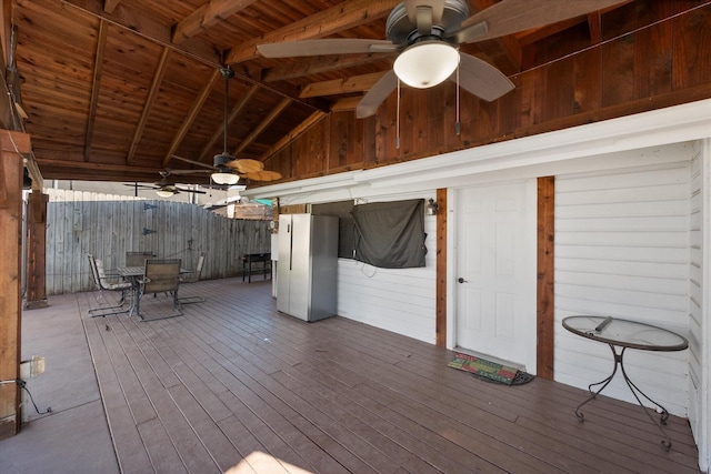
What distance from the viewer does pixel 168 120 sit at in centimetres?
509

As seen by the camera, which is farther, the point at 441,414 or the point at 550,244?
the point at 550,244

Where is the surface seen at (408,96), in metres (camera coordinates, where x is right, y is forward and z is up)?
(0.61, 3.40, 1.63)

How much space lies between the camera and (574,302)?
2.88 m

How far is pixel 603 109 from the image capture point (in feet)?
7.33

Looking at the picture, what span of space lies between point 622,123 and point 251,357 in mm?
4090

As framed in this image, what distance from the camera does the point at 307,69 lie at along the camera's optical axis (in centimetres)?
357

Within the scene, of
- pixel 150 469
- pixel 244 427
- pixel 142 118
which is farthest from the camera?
pixel 142 118

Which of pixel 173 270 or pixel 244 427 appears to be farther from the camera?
pixel 173 270

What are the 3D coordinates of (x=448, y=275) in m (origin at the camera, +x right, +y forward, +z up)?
(1.19, 3.79, -0.50)

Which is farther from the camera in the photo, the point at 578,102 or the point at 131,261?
the point at 131,261

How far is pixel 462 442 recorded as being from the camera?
2107mm

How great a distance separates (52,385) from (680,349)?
516cm

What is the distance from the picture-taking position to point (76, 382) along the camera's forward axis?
2.90 m

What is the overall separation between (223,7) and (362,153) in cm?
231

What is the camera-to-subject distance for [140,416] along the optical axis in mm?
2381

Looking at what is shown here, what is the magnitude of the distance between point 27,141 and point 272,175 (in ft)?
8.51

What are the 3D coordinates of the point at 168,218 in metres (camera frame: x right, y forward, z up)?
(-5.35, 8.42, 0.54)

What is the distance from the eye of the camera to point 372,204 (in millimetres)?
4641

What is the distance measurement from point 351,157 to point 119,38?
307 cm

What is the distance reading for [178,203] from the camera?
8625mm

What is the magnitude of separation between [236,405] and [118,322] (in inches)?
142

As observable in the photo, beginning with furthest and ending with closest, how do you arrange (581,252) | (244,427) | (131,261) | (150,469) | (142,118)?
(131,261) > (142,118) > (581,252) > (244,427) > (150,469)
